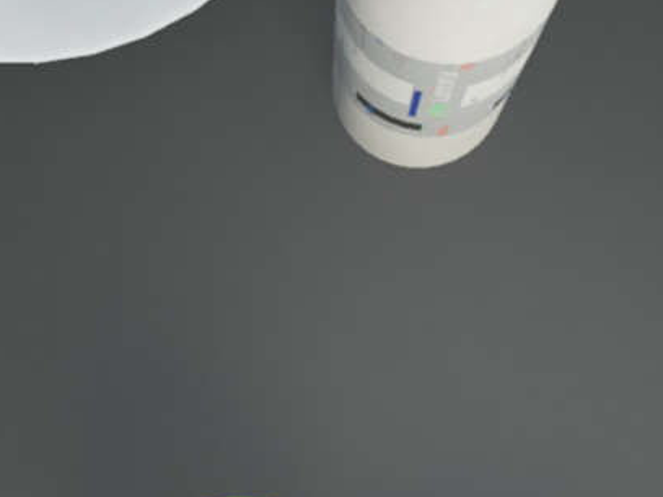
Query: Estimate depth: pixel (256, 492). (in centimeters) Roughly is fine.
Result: Roughly 44 cm.
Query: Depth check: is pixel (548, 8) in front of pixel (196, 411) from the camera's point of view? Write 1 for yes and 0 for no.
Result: 1
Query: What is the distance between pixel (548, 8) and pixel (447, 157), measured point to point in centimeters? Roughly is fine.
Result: Somewhere around 12 cm.
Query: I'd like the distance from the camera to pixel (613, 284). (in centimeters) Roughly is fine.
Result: Approximately 46 cm.
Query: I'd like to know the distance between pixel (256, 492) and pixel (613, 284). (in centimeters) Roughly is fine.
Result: 14 cm or so.
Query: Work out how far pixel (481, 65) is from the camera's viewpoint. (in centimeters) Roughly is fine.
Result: Its depth is about 35 cm.
